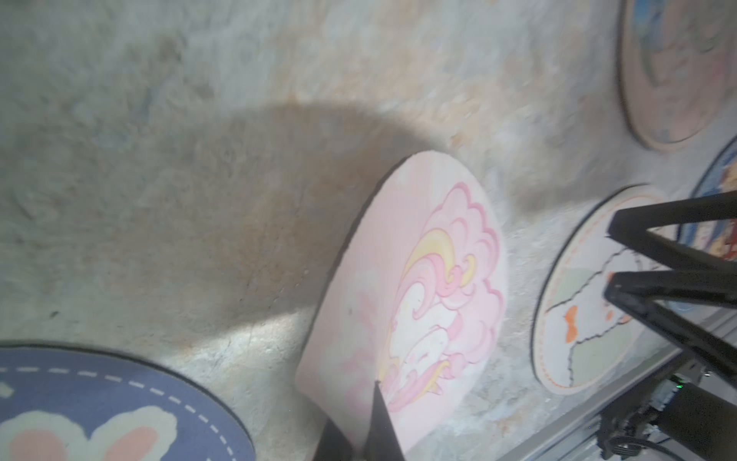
Estimate the camera's range to the spot at pixel [512, 391]. Answer: roughly 20.5 cm
Estimate the camera's range to the spot at pixel [220, 272]. Answer: roughly 10.2 cm
Estimate the camera's range to the spot at pixel [235, 279]. Answer: roughly 10.5 cm
Estimate the camera's range to the spot at pixel [654, 136]. Answer: roughly 18.0 cm
